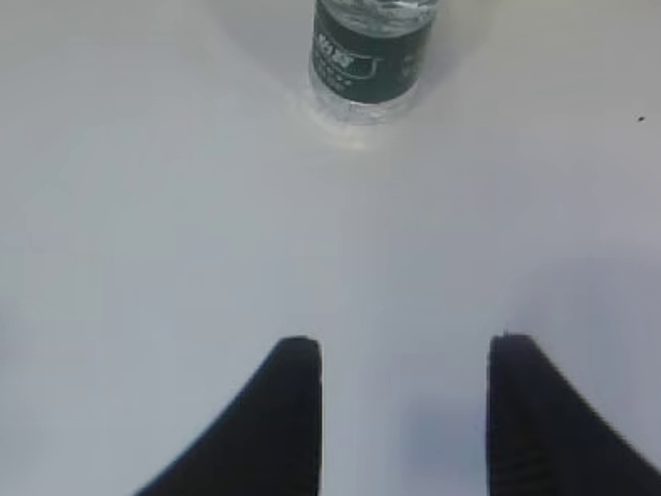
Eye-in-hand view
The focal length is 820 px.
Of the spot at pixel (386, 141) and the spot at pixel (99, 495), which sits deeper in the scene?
the spot at pixel (386, 141)
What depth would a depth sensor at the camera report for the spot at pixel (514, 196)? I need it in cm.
43.2 cm
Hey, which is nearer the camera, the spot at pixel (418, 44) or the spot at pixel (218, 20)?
the spot at pixel (418, 44)
